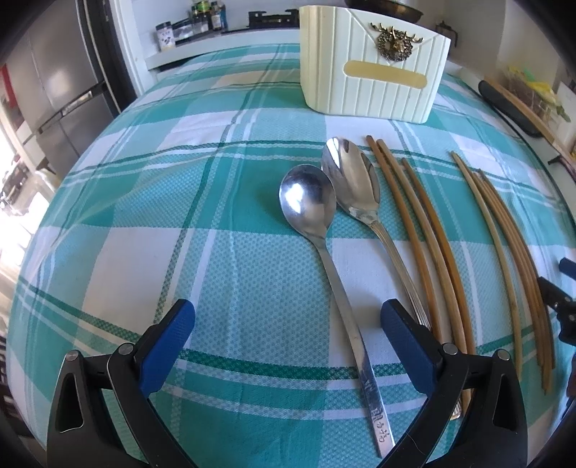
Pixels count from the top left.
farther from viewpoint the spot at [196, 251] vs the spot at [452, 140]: The spot at [452, 140].
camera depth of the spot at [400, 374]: 3.5 in.
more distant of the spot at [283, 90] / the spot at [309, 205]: The spot at [283, 90].
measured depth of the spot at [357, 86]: 7.1 in.
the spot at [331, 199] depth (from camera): 5.1 in.
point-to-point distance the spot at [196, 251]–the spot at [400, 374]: 5.4 in.
